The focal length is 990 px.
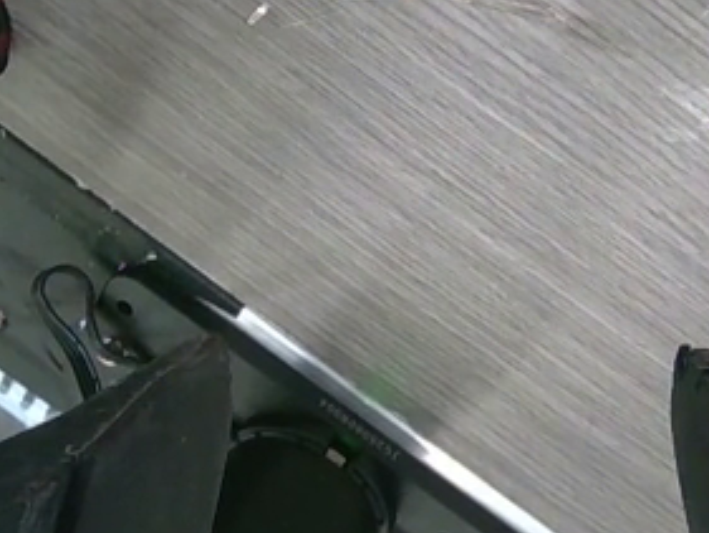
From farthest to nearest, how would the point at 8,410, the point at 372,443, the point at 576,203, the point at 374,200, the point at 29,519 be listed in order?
the point at 8,410 → the point at 372,443 → the point at 374,200 → the point at 576,203 → the point at 29,519

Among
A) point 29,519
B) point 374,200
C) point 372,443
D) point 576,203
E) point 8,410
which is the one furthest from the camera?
point 8,410

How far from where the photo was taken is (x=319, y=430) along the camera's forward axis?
348mm

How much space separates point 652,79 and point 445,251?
85mm

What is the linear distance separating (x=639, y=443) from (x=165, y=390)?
22.5 cm

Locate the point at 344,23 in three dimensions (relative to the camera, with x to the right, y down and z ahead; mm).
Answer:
(-2, -68, 277)

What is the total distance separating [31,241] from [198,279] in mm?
66

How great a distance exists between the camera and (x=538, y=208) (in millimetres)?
283

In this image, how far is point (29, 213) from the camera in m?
0.361

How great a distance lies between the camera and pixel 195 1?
0.956 feet

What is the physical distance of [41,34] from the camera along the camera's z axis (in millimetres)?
319

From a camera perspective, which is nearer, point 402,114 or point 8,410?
point 402,114

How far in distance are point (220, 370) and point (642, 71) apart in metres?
0.152

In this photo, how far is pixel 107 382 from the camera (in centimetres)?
38.3

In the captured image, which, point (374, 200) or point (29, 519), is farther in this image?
point (374, 200)

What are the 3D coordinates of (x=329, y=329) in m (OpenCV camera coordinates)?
(-0.008, 0.021, 0.338)

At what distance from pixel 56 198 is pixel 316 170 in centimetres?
10.3

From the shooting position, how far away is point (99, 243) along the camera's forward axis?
0.357m

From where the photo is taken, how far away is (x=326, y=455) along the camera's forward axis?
1.130 feet

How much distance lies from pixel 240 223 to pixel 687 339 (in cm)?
14.6

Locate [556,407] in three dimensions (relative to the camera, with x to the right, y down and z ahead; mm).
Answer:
(66, 46, 318)

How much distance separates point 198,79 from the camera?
305mm

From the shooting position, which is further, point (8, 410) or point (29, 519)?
point (8, 410)
